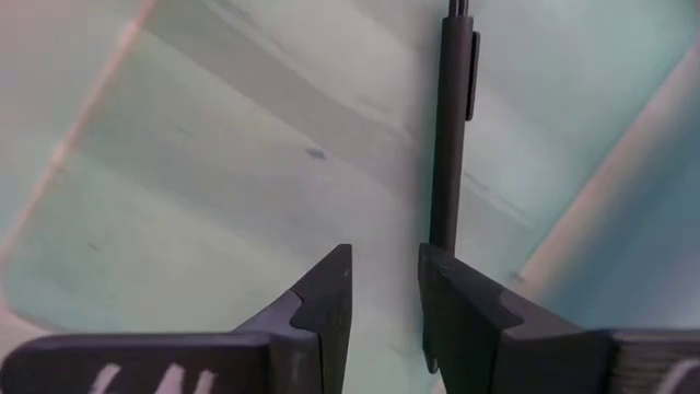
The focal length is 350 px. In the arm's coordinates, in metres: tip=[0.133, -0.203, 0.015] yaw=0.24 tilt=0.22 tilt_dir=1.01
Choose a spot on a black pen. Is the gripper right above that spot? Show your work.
Black pen: at (449, 130)
Going straight down, the gripper lands at: (373, 231)
Offset right in the picture: about 0.027 m
Offset up in the picture: about 0.039 m
Picture right, in the arm's axes = (cos(yaw), sin(yaw)) = (cos(0.24), sin(0.24)) = (0.971, 0.238)
Picture up, in the arm's axes = (-sin(yaw), cos(yaw)) = (-0.238, 0.971)
Move = offset right * picture right + offset up * picture up = 0.027 * (0.971, 0.238) + 0.039 * (-0.238, 0.971) = (0.017, 0.044) m
New position = tip + move = (0.133, -0.203) + (0.017, 0.044) = (0.150, -0.159) m
Distance to move = sqrt(0.017^2 + 0.044^2) = 0.047 m
Lined up (within 0.02 m)? 0.047 >= 0.02, so no
